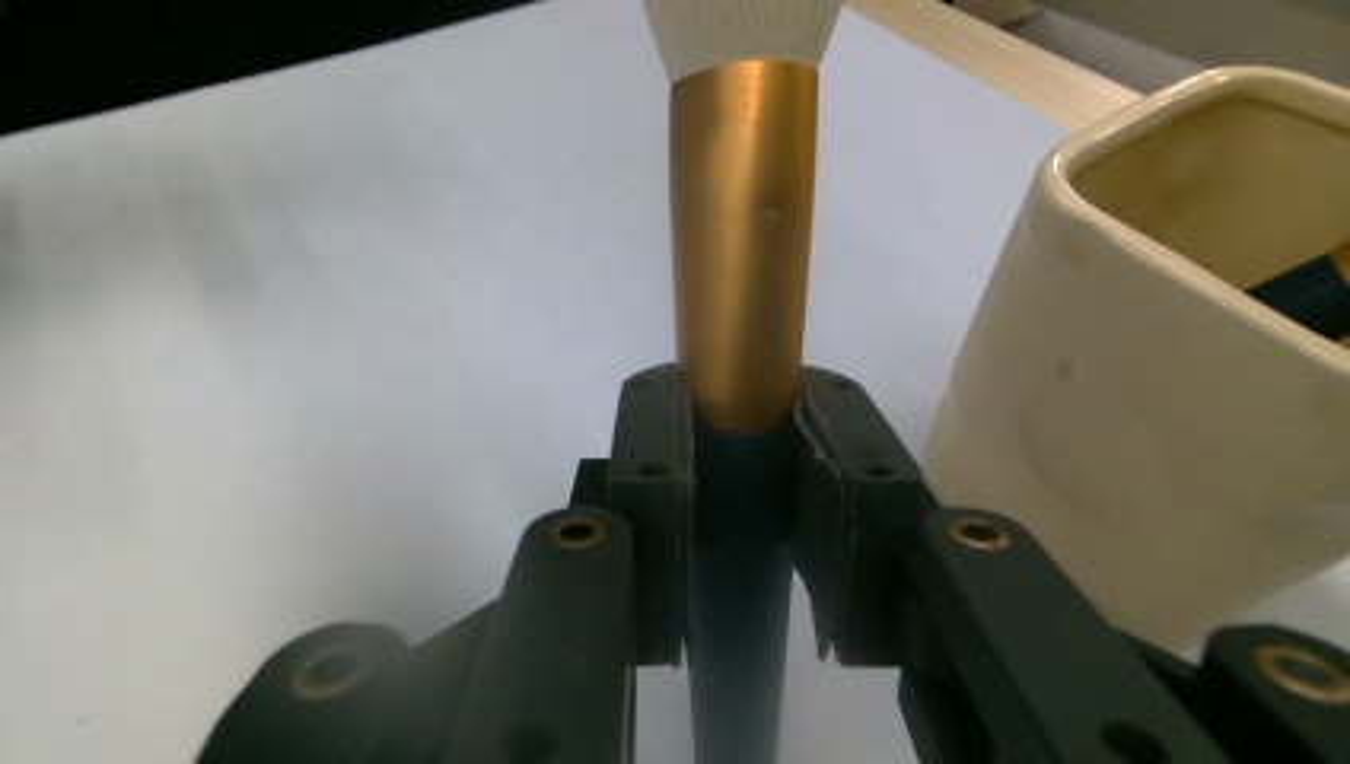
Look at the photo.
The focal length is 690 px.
Q: If an outpainting tool extended the scene outward past the gold ferrule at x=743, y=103, away from the cream square cup, which border would grow, left or right?
A: left
Q: Would a right-to-left scan of this photo reach the gold ferrule before the cream square cup?
A: no
Q: If you convert top-origin pixel y to y-up coordinates using y' = height - y, which has the smaller y', the cream square cup or the gold ferrule?
A: the cream square cup
